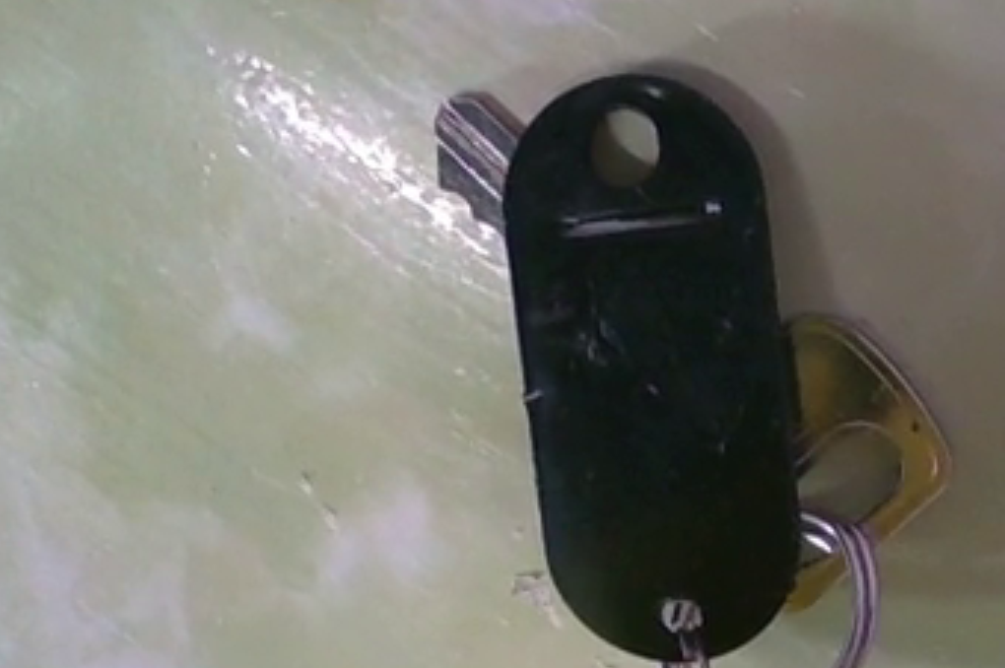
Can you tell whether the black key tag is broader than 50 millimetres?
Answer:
no
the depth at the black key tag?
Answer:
94 millimetres
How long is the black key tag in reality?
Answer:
44 millimetres
